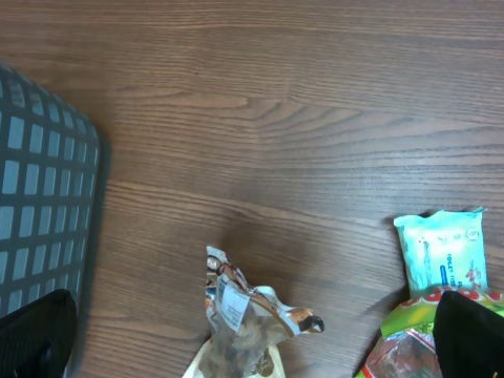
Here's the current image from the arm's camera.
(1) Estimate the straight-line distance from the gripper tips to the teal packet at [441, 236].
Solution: 294 millimeters.
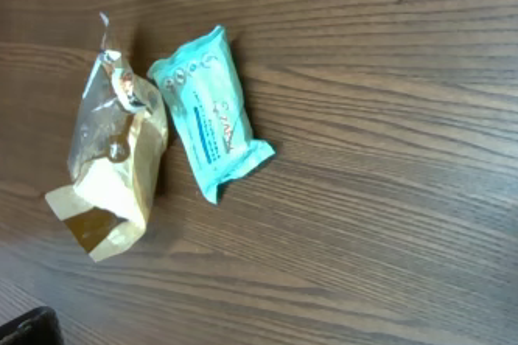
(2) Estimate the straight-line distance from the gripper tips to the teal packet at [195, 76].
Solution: 340 millimeters.
